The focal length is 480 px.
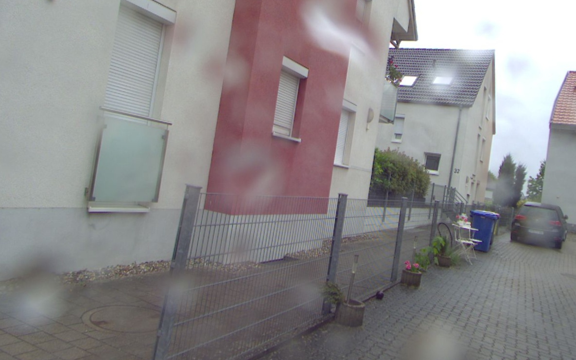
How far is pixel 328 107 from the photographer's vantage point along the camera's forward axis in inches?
370

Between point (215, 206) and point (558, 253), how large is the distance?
45.2ft

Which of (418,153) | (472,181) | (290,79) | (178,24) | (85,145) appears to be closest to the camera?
(85,145)

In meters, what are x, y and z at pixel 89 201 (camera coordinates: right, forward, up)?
(-2.23, 5.60, -0.23)

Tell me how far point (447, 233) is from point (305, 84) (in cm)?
404

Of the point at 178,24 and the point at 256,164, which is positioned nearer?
the point at 178,24

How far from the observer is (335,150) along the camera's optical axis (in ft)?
32.6

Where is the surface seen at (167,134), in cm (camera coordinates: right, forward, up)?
(-158, 647, 58)

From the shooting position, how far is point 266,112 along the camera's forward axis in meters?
7.62

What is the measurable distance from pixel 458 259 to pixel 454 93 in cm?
1770

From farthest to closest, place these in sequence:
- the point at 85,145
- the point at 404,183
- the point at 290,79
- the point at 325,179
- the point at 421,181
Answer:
the point at 421,181, the point at 404,183, the point at 325,179, the point at 290,79, the point at 85,145

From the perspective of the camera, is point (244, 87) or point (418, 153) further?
point (418, 153)

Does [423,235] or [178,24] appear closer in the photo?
[178,24]

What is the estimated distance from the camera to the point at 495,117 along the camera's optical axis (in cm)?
3169

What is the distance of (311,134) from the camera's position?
8.97 m

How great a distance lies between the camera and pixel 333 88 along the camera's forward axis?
9.49m

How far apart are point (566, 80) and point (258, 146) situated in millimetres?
29136

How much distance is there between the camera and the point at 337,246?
35.1 ft

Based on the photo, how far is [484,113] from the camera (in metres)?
28.7

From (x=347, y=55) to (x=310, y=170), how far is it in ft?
8.33

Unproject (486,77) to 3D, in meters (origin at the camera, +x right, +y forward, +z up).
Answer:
(11.74, 27.42, 5.84)

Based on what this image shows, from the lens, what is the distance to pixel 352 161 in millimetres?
12077

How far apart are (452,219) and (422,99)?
1551 centimetres
